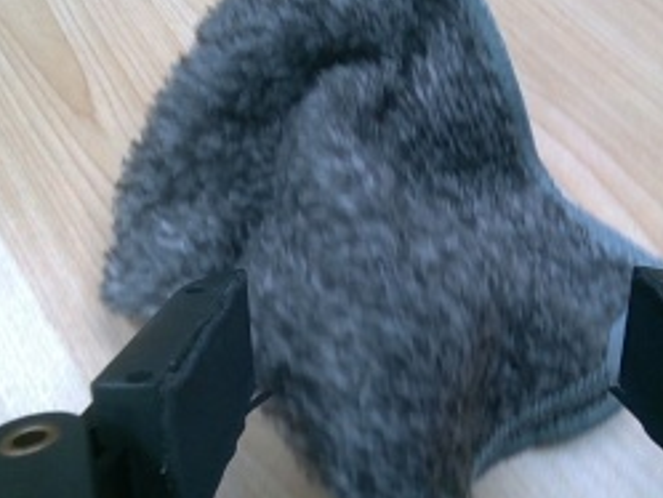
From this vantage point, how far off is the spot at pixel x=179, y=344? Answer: approx. 0.076 metres
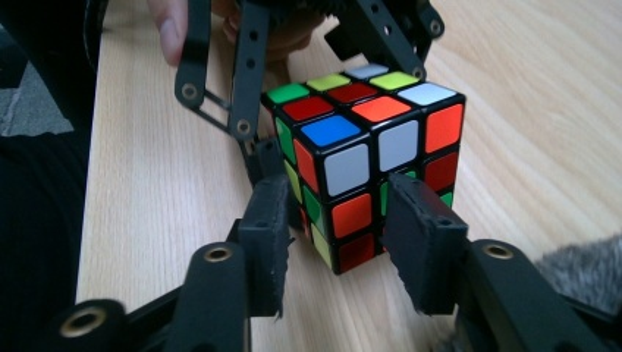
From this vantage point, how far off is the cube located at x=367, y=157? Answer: approx. 0.097 metres
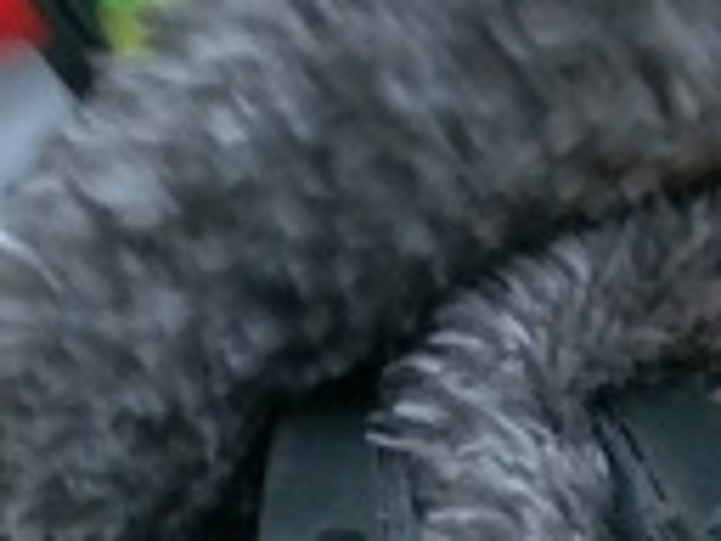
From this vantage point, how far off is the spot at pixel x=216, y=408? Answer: approx. 0.083 metres
